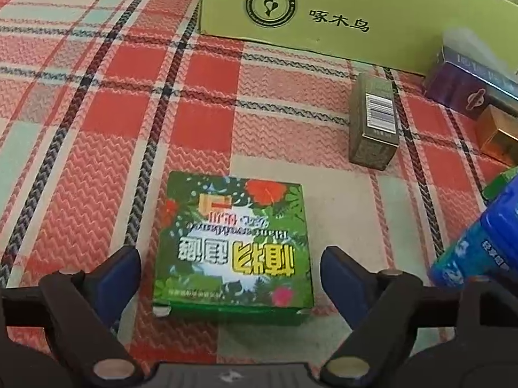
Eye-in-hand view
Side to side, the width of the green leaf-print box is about 0.06 metres.
